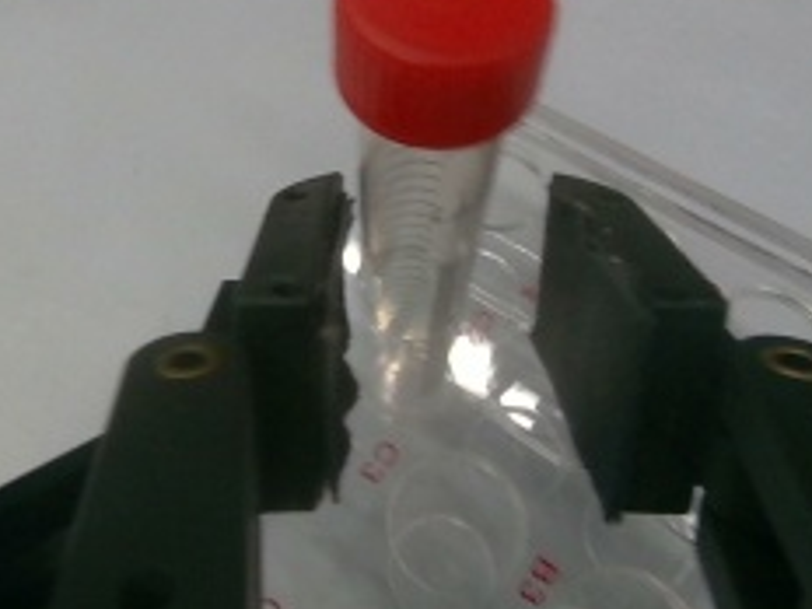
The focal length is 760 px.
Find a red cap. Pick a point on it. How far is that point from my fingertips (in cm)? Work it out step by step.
Where the fingertips would meet: at (430, 243), depth ≈ 11.2 cm
Red cap: at (446, 5), depth ≈ 6.7 cm
Ahead = object depth - fingertip depth = 6.7 - 11.2 = -4.5 cm
Right of the fingertips ≈ -0.2 cm
Down from the fingertips ≈ -2.4 cm
Straight-line distance = √(ahead² + right² + down²) = √((-4.5)² + (-0.2)² + (-2.4)²) = 5.1 cm
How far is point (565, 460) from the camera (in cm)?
16.3
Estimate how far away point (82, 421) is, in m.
0.177
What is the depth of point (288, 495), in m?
0.080
